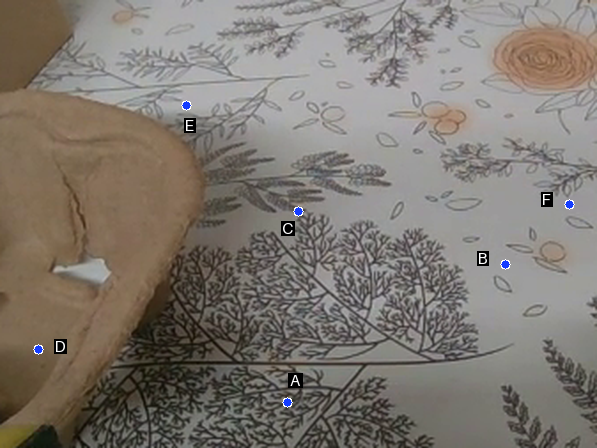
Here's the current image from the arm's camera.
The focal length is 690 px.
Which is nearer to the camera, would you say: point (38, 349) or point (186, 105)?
Point (38, 349)
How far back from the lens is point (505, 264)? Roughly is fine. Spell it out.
Twenty centimetres
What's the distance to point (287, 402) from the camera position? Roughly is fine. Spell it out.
Eighteen centimetres
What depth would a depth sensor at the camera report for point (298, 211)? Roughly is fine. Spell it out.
Twenty-two centimetres
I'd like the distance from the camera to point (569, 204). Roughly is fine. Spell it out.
Twenty-one centimetres
